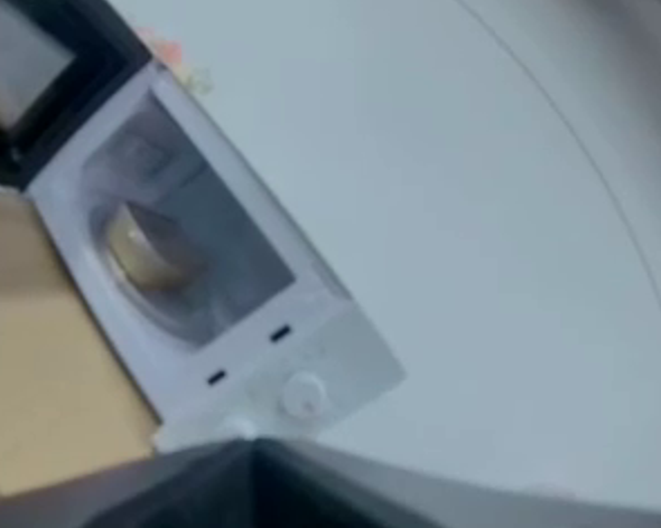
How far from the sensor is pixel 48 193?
0.313 metres

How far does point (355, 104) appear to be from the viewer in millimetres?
1185

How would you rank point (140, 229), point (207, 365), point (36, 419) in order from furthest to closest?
point (140, 229) → point (207, 365) → point (36, 419)

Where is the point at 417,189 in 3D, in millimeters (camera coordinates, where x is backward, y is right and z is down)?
(-1190, 308, -259)

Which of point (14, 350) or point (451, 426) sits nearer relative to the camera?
point (14, 350)

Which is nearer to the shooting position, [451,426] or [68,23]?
[68,23]

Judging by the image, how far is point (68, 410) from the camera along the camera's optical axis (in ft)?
0.713

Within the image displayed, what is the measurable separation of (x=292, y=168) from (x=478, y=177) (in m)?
0.665

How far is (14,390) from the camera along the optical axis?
0.178 metres

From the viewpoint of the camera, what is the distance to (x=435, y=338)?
1.182 metres

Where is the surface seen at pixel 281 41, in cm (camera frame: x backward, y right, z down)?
(-117.6, -15.5, -86.8)

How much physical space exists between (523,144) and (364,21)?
2.497ft

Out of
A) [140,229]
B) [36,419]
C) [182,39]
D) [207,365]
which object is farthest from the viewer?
[182,39]

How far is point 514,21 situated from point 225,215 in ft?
5.015

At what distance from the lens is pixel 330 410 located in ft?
0.906

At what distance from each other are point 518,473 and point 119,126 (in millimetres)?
1641

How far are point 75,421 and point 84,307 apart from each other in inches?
5.78

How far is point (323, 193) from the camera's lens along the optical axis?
3.848 feet

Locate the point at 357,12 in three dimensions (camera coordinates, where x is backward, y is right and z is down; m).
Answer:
(-1.198, 0.150, -0.997)

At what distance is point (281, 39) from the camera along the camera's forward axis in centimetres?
117.6

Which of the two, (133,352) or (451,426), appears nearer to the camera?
(133,352)

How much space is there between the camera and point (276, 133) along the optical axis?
3.843 ft

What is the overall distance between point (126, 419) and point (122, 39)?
39.1 cm
